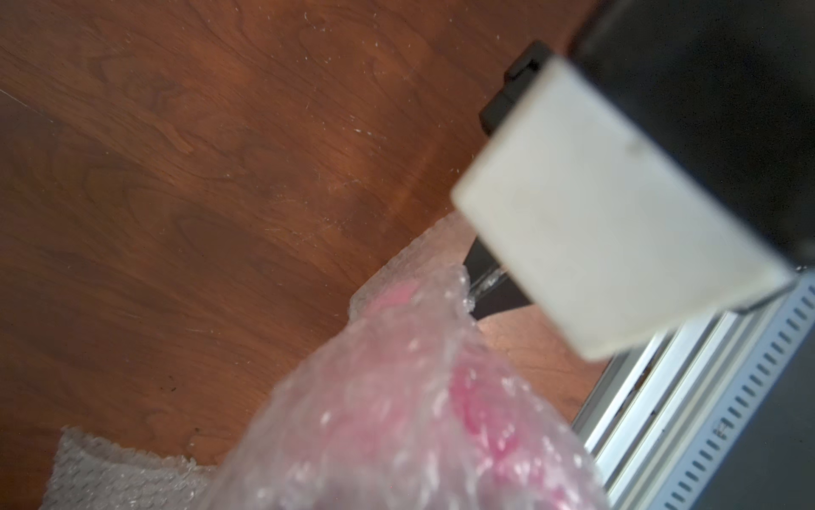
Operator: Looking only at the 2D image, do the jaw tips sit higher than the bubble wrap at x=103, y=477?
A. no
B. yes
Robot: B
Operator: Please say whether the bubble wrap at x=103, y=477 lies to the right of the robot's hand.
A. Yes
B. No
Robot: B
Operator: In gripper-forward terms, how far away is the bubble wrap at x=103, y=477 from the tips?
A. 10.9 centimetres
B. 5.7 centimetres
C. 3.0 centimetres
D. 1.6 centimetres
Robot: B
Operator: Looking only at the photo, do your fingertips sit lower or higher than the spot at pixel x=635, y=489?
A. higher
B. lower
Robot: A
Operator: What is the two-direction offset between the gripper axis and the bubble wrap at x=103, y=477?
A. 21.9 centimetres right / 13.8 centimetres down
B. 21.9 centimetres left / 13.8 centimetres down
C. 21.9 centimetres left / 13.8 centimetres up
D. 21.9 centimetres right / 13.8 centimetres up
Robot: B
